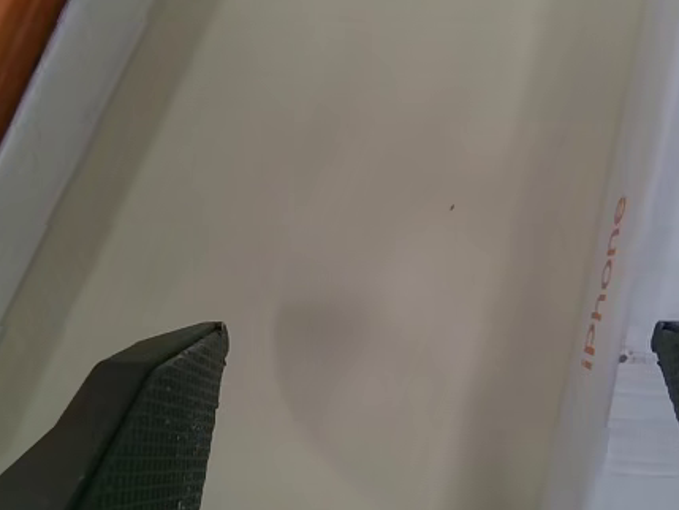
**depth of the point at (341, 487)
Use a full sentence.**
In this image, the depth of the point at (341, 487) is roughly 4.7 in.

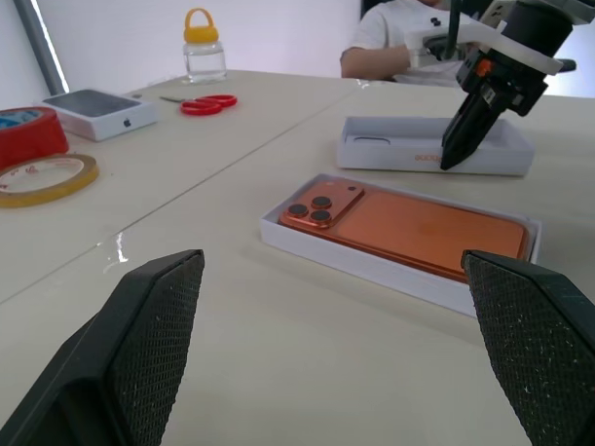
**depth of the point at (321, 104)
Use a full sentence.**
In this image, the depth of the point at (321, 104) is roughly 22.5 in.

